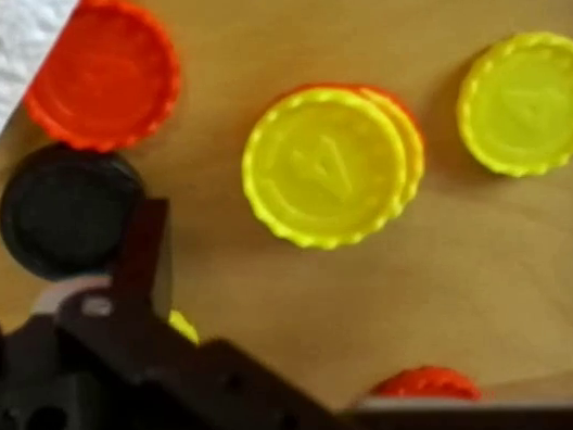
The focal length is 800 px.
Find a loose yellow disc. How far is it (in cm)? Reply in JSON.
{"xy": [532, 105], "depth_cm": 17.1}
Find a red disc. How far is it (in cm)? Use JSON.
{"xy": [105, 73], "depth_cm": 15.8}
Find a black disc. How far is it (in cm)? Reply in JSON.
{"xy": [68, 212], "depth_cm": 16.9}
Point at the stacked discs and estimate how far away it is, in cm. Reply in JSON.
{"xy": [327, 166], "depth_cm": 15.5}
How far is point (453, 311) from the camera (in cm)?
19.4
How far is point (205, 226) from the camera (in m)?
0.178
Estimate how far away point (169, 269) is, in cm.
15.1
